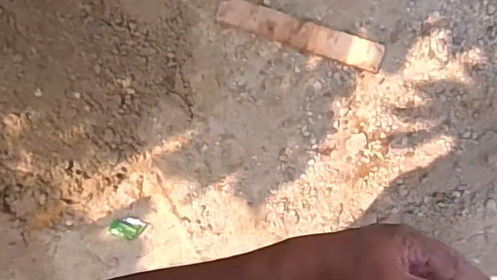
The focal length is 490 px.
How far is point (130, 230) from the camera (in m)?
1.467
